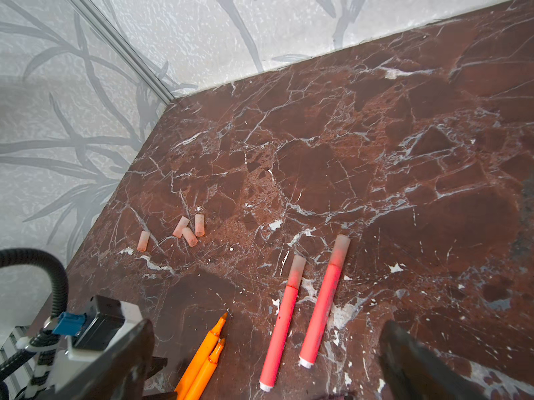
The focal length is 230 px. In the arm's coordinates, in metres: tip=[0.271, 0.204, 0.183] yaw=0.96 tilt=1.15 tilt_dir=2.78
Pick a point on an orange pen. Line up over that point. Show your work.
Orange pen: at (202, 379)
Where the gripper would land: (346, 353)
Offset right in the image ≈ -0.167 m
Offset up in the image ≈ -0.019 m
Image right, in the arm's axes = (cos(yaw), sin(yaw)) = (cos(0.96), sin(0.96)) = (0.574, 0.819)
Image up, in the arm's axes = (-sin(yaw), cos(yaw)) = (-0.819, 0.574)
Move = offset right × image right + offset up × image up = -0.167 × (0.574, 0.819) + (-0.019) × (-0.819, 0.574) = (-0.080, -0.148) m
Target = tip + move = (0.271, 0.204) + (-0.080, -0.148) = (0.191, 0.056) m
Length of the move = √((-0.080)² + (-0.148)²) = 0.168 m
Lined up to begin with (within 0.02 m)? 0.168 ≥ 0.02, so no
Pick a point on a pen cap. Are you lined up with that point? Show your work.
Pen cap: at (340, 249)
Where the gripper would land: (346, 353)
Offset right in the image ≈ 0.015 m, ignoring height (the point only appears left of the landing spot because of the viewpoint)
Offset up in the image ≈ 0.095 m
Image right, in the arm's axes = (cos(yaw), sin(yaw)) = (cos(0.96), sin(0.96)) = (0.574, 0.819)
Image up, in the arm's axes = (-sin(yaw), cos(yaw)) = (-0.819, 0.574)
Move = offset right × image right + offset up × image up = 0.015 × (0.574, 0.819) + 0.095 × (-0.819, 0.574) = (-0.069, 0.067) m
Target = tip + move = (0.271, 0.204) + (-0.069, 0.067) = (0.202, 0.271) m
Length of the move = √((-0.069)² + 0.067²) = 0.096 m
Lined up (within 0.02 m)? 0.096 ≥ 0.02, so no
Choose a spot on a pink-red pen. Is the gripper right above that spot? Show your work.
Pink-red pen: at (280, 334)
Where the gripper would land: (346, 353)
Offset right in the image ≈ -0.065 m
Offset up in the image ≈ 0.019 m
Image right, in the arm's axes = (cos(yaw), sin(yaw)) = (cos(0.96), sin(0.96)) = (0.574, 0.819)
Image up, in the arm's axes = (-sin(yaw), cos(yaw)) = (-0.819, 0.574)
Move = offset right × image right + offset up × image up = -0.065 × (0.574, 0.819) + 0.019 × (-0.819, 0.574) = (-0.053, -0.042) m
Target = tip + move = (0.271, 0.204) + (-0.053, -0.042) = (0.218, 0.162) m
Length of the move = √((-0.053)² + (-0.042)²) = 0.068 m
Lined up (within 0.02 m)? 0.068 ≥ 0.02, so no
